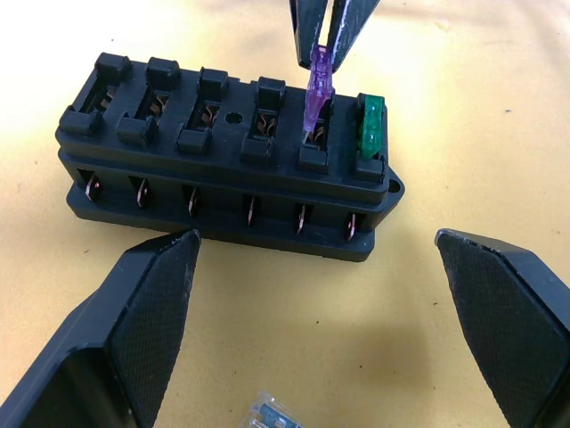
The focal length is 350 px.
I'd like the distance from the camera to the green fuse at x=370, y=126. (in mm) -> Looks like 97 millimeters.
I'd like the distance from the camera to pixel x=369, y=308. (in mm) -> Looks like 107 millimeters.
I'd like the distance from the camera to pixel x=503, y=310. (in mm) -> Looks like 72 millimeters.
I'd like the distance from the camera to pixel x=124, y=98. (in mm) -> Looks like 100 millimeters.
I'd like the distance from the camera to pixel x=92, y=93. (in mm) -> Looks like 100 millimeters.
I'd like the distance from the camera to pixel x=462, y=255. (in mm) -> Looks like 87 millimeters.
